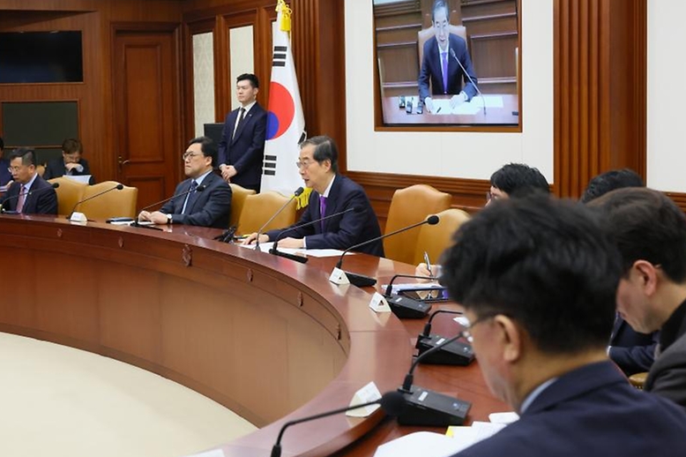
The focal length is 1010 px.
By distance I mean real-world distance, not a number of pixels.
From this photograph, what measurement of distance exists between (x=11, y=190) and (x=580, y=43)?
3.89 metres

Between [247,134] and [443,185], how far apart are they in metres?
1.76

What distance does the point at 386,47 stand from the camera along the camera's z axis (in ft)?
23.5

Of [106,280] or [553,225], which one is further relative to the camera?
[106,280]

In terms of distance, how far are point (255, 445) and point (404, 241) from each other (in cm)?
322

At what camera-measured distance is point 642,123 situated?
5346 mm

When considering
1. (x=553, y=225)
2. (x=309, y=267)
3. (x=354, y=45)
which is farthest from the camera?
(x=354, y=45)

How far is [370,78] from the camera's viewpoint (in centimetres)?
733

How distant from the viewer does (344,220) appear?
501 centimetres

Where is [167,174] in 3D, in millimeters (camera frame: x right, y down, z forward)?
(-1745, -538, 10019)

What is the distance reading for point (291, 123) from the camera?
7.44 meters

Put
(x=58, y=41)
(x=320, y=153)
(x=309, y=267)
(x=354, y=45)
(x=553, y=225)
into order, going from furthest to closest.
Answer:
(x=58, y=41)
(x=354, y=45)
(x=320, y=153)
(x=309, y=267)
(x=553, y=225)

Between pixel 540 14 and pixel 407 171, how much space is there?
5.32 feet

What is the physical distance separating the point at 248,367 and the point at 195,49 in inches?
235

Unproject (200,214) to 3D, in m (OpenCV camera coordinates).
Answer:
(-0.81, -0.08, 5.77)

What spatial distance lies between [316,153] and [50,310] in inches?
75.6

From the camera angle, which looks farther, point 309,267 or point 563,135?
point 563,135

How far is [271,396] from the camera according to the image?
409 cm

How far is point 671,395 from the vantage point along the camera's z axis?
64.0 inches

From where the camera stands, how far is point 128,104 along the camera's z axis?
32.1 feet

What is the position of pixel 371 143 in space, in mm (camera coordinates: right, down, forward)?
(209, -622, 7408)

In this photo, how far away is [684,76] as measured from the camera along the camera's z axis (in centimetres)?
510

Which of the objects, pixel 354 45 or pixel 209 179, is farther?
pixel 354 45
